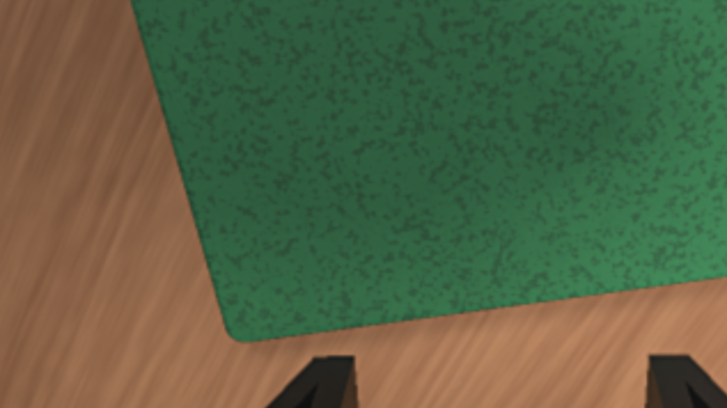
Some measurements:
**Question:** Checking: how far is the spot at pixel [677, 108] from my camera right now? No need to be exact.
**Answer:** Roughly 16 centimetres.

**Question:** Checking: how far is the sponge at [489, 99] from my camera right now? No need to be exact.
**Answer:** Roughly 16 centimetres.

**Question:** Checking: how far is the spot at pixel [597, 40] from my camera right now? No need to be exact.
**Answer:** Roughly 16 centimetres.

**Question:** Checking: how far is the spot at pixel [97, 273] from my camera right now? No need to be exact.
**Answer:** Roughly 21 centimetres.

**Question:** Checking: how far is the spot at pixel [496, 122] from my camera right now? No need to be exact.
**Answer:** Roughly 16 centimetres.

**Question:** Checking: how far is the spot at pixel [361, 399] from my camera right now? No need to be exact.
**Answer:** Roughly 22 centimetres.

